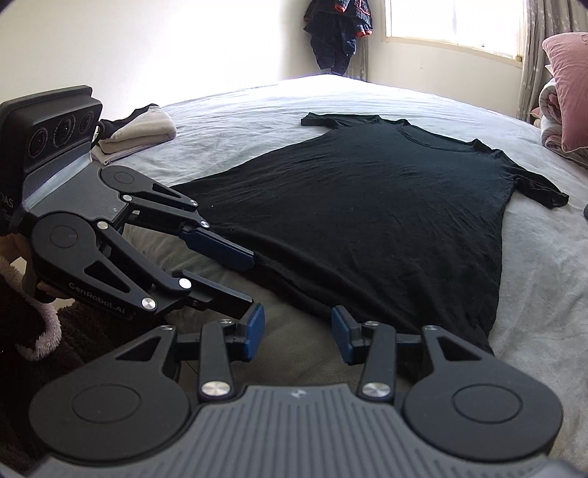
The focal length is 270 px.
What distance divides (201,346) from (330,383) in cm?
9.9

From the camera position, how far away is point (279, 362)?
16.3cm

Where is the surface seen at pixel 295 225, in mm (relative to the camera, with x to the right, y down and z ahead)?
(-1, -18, 256)

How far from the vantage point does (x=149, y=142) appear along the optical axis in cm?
53.3

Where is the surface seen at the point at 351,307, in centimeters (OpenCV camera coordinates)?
(3.7, 4.2, 17.8)

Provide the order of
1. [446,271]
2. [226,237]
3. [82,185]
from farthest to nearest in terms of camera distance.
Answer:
[226,237], [446,271], [82,185]

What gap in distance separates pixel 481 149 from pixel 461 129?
0.706 ft

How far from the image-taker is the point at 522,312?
0.159 metres

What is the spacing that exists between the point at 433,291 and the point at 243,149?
38.7 cm

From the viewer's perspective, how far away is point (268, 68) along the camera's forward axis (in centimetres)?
204.1

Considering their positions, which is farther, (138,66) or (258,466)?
(138,66)

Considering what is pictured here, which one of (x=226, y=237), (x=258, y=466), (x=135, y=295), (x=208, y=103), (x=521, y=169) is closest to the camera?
(x=258, y=466)

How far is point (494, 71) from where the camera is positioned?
61.09 inches

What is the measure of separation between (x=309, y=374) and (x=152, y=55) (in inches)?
80.88

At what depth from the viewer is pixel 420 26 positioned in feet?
5.968

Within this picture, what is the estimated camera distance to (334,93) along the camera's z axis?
1.083 meters

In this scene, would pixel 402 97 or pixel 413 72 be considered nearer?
pixel 402 97

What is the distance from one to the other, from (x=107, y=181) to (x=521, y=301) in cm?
34.1

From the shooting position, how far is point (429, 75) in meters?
2.001

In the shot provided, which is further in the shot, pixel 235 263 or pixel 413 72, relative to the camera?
pixel 413 72

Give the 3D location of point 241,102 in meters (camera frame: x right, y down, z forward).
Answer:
(-0.204, -0.527, 0.912)

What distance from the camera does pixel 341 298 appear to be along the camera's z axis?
18.3 cm

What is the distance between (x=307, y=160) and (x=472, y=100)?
8.048ft
